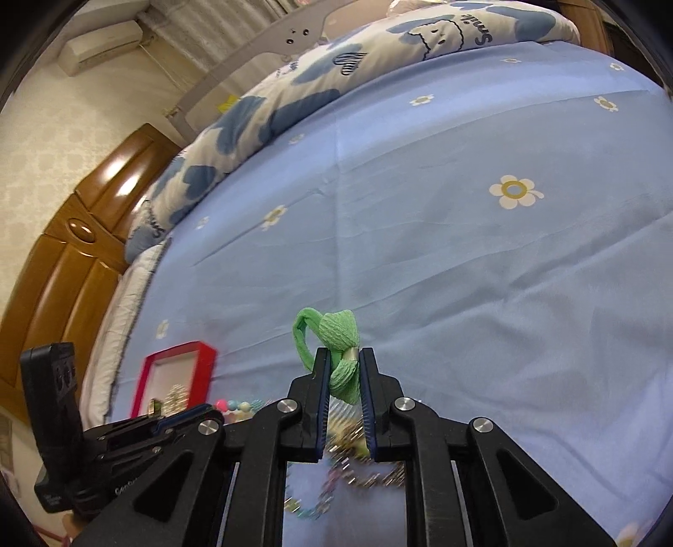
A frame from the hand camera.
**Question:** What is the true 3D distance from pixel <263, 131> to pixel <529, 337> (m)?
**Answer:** 0.786 metres

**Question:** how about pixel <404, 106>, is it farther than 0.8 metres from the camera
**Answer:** No

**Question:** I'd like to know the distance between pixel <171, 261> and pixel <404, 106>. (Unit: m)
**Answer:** 0.682 metres

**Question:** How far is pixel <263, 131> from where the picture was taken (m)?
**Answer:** 0.634 metres

